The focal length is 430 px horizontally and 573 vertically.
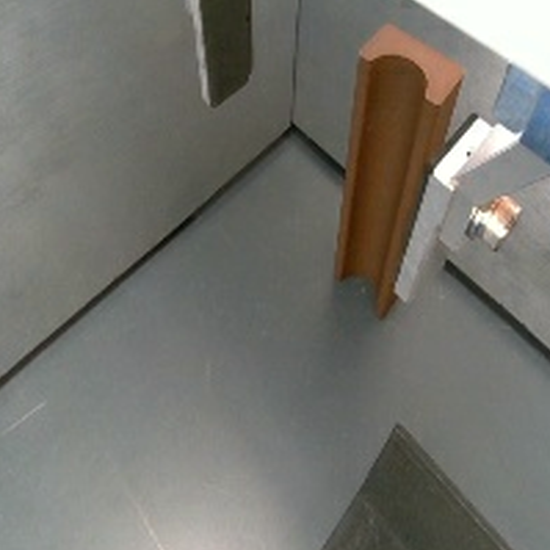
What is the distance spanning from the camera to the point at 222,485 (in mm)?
275

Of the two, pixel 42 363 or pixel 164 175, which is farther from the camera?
pixel 164 175

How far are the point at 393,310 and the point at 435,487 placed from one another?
11.1 cm

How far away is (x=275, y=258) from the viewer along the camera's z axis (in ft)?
1.15

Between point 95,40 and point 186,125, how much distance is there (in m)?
0.08

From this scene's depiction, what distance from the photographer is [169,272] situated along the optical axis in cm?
34.5

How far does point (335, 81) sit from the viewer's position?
1.255 ft

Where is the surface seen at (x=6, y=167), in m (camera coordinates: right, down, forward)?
(-0.182, -0.055, 0.293)

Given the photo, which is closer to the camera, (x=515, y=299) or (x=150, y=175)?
(x=515, y=299)

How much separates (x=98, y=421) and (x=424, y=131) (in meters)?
0.24

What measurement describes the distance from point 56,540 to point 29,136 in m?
0.20

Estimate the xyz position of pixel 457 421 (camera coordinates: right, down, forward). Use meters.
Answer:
(0.122, 0.074, 0.289)

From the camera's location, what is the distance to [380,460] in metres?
0.26

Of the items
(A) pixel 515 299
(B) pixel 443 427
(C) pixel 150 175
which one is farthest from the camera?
(C) pixel 150 175

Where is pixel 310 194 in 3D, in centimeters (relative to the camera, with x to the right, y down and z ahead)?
(3.2, -5.3, 37.9)

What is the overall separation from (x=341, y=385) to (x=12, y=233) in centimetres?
23.9

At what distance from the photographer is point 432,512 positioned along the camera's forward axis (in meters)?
0.24

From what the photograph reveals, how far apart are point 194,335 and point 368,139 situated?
0.532ft

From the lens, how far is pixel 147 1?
0.33m

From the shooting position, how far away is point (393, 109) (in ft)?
0.78

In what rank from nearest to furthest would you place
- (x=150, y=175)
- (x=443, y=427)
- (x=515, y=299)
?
(x=443, y=427)
(x=515, y=299)
(x=150, y=175)

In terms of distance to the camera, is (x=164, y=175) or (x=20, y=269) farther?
(x=164, y=175)

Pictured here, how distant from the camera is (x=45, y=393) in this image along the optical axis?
30.2cm
